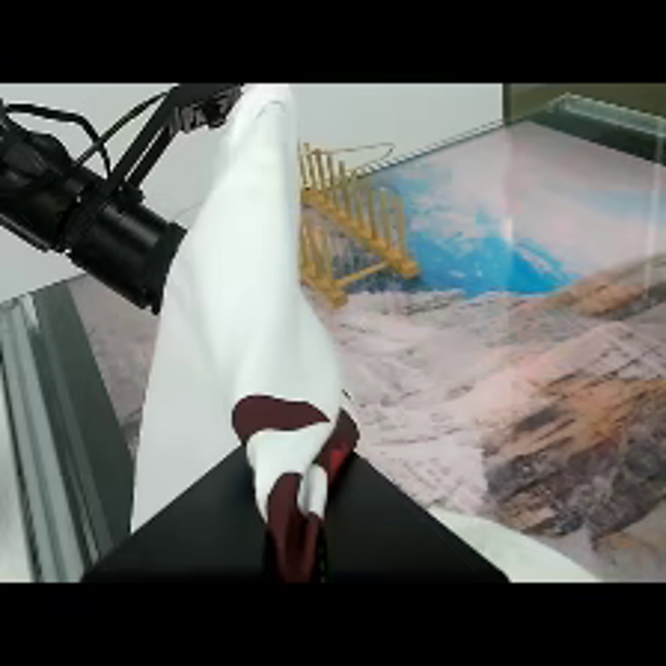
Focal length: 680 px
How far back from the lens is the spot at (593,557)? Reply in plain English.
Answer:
The spot at (593,557) sits 496 millimeters from the camera.
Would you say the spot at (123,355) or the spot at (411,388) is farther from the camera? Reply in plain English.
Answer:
Given the spot at (123,355) and the spot at (411,388), the farther one from the lens is the spot at (123,355).
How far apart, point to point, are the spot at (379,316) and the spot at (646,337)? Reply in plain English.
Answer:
Measured in 3D, the distance from the spot at (379,316) to the spot at (646,337) is 284 millimeters.
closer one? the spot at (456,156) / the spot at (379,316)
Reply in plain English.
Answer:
In the comparison between the spot at (456,156) and the spot at (379,316), the closer to the camera is the spot at (379,316).
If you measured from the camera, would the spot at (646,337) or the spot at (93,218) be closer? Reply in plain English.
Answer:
Looking at the spot at (646,337) and the spot at (93,218), the camera sits closer to the spot at (93,218).
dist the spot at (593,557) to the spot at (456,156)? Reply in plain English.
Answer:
The Euclidean distance from the spot at (593,557) to the spot at (456,156) measures 857 millimeters.
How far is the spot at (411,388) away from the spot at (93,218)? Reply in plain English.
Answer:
The estimated distance from the spot at (93,218) to the spot at (411,388) is 347 millimeters.
